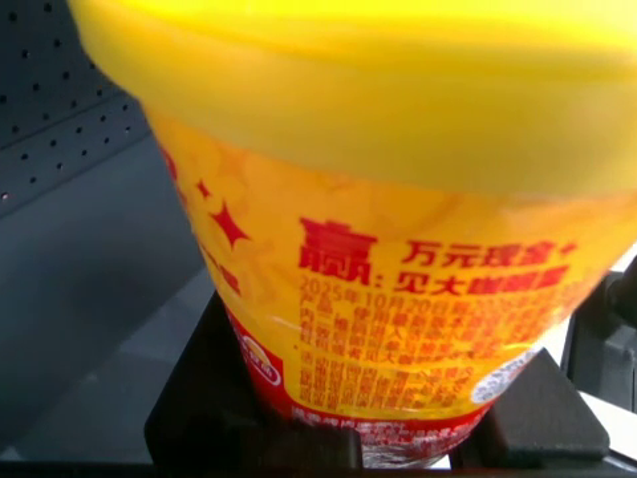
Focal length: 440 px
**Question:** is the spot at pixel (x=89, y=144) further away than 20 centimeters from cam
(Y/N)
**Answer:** Y.

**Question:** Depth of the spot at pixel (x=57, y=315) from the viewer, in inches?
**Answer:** Close to 12.0 inches.

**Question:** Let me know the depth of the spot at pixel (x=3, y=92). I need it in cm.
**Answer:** 29.2 centimeters from the camera.

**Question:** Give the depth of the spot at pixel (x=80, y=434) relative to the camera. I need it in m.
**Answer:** Estimated at 0.259 meters.

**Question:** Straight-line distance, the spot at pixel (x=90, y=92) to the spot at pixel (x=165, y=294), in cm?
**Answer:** roughly 17.6 centimeters

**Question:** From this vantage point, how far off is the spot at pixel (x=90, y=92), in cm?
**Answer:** It's about 35.4 centimeters away.

